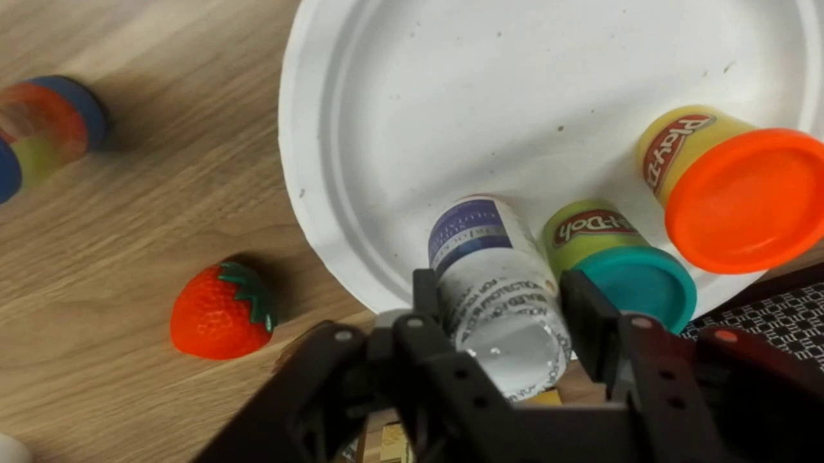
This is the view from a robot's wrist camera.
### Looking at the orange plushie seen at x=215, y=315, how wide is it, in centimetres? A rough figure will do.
About 5 centimetres.

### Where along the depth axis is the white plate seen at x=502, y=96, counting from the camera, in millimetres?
About 189 millimetres.

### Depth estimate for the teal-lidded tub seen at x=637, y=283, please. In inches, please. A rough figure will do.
About 7 inches.

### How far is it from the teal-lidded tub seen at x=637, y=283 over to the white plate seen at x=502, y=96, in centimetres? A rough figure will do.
About 9 centimetres.

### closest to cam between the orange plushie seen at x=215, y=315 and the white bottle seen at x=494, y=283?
The white bottle.

